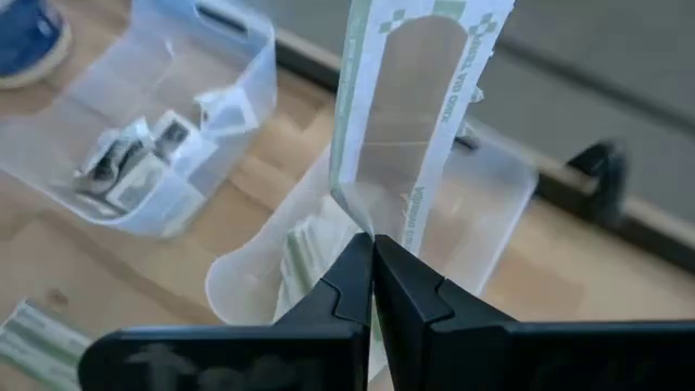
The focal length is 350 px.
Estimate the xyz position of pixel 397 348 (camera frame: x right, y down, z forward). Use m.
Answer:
(0.012, 0.035, 0.080)

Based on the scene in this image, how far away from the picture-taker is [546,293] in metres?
0.282

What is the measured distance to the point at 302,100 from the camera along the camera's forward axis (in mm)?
348

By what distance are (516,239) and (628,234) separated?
9.6 centimetres

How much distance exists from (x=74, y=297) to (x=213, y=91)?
21.2 cm

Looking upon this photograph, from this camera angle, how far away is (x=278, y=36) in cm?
36.2

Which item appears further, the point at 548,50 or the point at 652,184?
the point at 548,50

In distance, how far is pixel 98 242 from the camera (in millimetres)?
291

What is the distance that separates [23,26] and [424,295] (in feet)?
1.388

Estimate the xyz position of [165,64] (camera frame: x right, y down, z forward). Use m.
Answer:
(-0.185, -0.133, 0.361)

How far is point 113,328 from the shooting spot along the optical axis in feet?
0.875

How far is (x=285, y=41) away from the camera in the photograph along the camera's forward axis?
35.7 cm

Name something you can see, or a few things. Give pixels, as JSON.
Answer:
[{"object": "narrow white-and-green strip", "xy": [418, 98]}]

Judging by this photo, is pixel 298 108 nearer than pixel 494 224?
No

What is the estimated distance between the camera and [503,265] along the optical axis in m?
0.290

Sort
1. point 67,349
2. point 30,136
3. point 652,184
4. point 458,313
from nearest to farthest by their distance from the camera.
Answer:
point 458,313 → point 67,349 → point 30,136 → point 652,184

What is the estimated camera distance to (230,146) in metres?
0.319

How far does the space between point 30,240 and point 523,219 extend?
1.367ft
